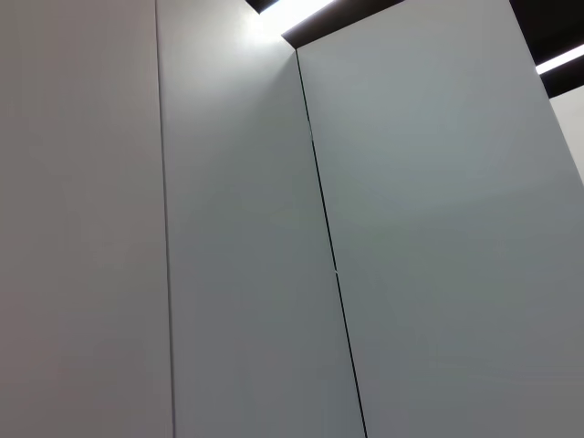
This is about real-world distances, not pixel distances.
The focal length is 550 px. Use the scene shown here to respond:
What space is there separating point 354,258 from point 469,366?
28.4 centimetres

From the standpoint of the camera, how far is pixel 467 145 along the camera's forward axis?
100.1 centimetres

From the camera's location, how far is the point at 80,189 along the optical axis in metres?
0.546

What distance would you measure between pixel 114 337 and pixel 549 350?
2.122 feet

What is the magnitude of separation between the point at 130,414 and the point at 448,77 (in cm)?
83.6

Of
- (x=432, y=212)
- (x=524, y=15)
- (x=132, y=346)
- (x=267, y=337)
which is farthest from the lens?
(x=524, y=15)

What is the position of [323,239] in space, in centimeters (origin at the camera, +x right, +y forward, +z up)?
(7.3, 107.1, -3.5)

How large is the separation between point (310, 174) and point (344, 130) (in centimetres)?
12.8

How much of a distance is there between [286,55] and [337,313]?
0.568 metres

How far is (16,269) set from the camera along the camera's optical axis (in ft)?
1.503

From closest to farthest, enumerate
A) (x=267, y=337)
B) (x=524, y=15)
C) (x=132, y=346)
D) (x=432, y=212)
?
(x=132, y=346), (x=267, y=337), (x=432, y=212), (x=524, y=15)

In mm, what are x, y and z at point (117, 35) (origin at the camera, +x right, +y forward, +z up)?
(-201, 670, 223)

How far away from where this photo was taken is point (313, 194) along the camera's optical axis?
3.602 feet

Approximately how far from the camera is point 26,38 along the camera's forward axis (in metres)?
0.540

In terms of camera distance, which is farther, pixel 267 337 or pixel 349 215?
pixel 349 215

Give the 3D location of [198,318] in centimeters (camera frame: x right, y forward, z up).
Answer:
(-10.2, 64.8, -11.3)

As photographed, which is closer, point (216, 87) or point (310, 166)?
point (216, 87)

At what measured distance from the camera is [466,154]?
39.27 inches

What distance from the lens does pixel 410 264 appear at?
3.295 feet

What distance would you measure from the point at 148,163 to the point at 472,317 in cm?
58.4

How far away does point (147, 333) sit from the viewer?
565 millimetres

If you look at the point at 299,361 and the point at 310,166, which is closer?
the point at 299,361

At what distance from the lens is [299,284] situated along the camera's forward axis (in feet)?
3.026
